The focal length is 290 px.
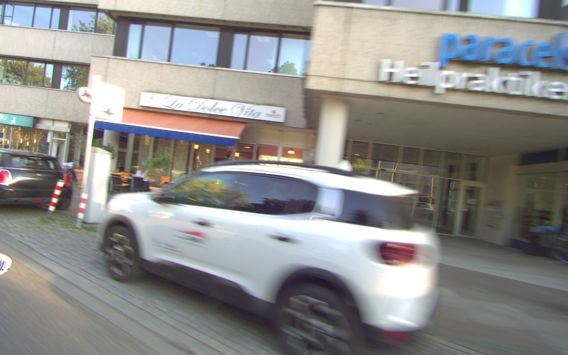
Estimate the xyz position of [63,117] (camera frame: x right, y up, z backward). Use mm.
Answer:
(-15179, 4479, -19968)

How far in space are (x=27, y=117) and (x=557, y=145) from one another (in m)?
28.7

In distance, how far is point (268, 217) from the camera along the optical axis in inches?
107

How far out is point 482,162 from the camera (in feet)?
42.0

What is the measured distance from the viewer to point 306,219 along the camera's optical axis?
2.62 metres

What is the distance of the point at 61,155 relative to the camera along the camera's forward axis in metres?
21.1

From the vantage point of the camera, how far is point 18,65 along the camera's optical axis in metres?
22.3

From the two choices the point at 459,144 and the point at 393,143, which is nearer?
the point at 459,144

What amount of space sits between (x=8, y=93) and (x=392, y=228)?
27.8 meters

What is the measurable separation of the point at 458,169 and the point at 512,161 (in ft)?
9.87

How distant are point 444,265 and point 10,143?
29.9 metres

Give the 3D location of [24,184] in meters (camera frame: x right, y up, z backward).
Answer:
(-5.54, 0.03, -6.19)

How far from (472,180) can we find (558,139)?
5106 mm

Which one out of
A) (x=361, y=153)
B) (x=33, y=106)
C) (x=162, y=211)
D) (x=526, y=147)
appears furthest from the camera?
(x=33, y=106)

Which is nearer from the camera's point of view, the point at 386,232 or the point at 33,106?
the point at 386,232

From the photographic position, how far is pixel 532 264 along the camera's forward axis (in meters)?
7.78

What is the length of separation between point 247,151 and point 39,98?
16.2 m

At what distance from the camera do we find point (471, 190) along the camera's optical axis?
1323 centimetres

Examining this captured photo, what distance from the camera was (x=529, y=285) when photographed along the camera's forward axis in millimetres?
5617

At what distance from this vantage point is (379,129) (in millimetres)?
10009

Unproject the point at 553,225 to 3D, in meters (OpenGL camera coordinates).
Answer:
(8.48, -1.22, -9.22)

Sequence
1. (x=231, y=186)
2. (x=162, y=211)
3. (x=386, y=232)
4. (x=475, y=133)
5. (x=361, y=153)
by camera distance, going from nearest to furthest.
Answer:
(x=386, y=232) → (x=231, y=186) → (x=162, y=211) → (x=475, y=133) → (x=361, y=153)

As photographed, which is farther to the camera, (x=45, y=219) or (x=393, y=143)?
(x=393, y=143)
